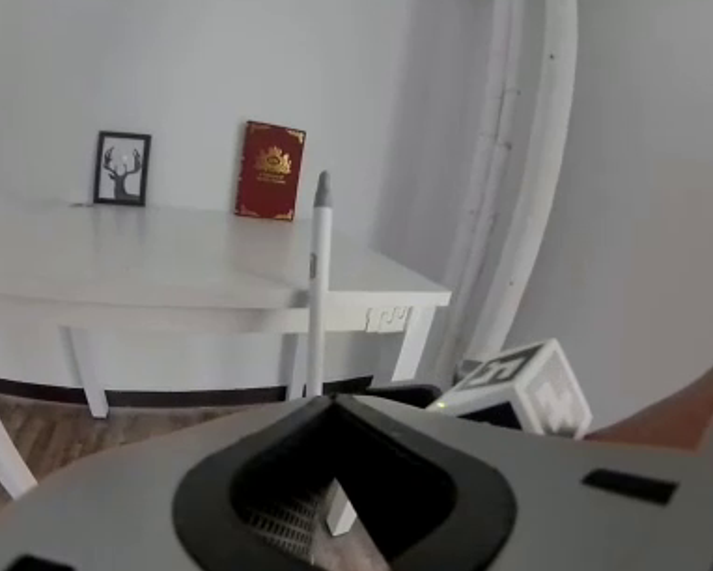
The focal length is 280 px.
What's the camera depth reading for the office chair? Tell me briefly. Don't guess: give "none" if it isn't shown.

none

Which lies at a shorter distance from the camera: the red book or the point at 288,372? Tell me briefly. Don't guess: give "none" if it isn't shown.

the red book

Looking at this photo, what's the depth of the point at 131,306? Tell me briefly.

That's 9.8 inches.

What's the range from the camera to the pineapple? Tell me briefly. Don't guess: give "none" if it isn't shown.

none

